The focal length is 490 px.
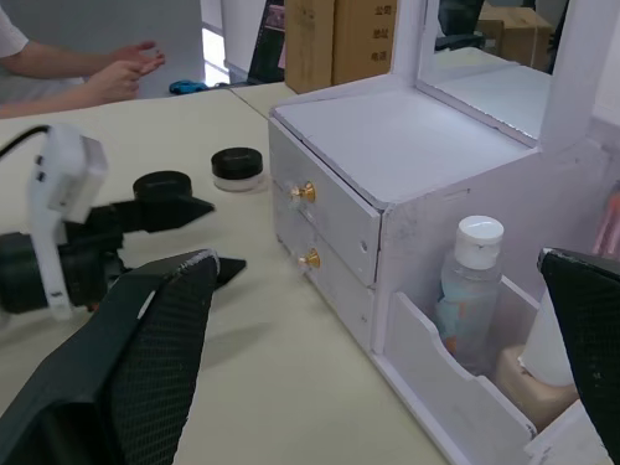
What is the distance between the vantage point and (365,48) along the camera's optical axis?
0.64 m

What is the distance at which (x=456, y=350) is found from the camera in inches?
10.37

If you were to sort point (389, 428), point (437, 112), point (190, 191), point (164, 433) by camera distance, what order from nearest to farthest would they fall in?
point (164, 433) < point (389, 428) < point (437, 112) < point (190, 191)

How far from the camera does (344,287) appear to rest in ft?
1.04

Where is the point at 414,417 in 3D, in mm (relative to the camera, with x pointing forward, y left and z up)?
(281, -61, -106)

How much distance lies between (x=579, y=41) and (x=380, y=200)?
0.432ft

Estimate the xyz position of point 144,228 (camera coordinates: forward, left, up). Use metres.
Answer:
(0.372, 0.123, 0.003)

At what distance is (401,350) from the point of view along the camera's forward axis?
0.28 m

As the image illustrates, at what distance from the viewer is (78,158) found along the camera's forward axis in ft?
0.84

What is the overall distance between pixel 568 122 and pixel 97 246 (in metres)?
0.28

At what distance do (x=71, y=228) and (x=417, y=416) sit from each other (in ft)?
0.72

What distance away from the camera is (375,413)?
0.929 feet

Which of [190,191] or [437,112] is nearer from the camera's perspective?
[437,112]

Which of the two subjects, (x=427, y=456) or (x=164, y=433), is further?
(x=427, y=456)

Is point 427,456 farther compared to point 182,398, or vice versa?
point 427,456

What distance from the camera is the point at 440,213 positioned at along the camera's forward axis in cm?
26.1

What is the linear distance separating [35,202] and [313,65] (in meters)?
0.49

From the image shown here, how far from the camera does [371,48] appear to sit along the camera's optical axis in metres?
0.64

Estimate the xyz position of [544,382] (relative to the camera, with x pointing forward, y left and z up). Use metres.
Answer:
(0.206, -0.102, -0.065)

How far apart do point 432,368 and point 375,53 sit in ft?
1.66

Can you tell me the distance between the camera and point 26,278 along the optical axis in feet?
0.92

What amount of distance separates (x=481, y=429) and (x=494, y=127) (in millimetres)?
190

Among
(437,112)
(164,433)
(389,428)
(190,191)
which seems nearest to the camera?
(164,433)
